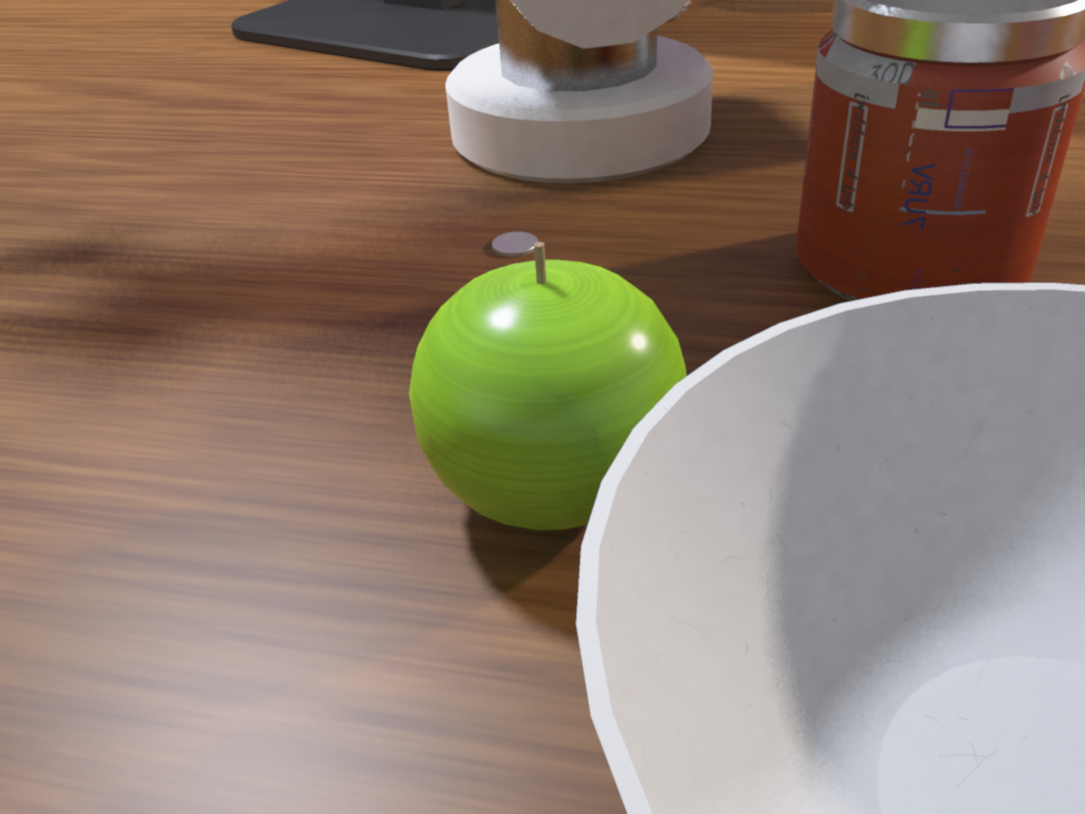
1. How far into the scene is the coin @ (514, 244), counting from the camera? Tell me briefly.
Somewhere near 39.4 cm.
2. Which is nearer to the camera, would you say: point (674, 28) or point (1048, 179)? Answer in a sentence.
It's point (1048, 179).
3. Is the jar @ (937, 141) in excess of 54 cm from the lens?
No.
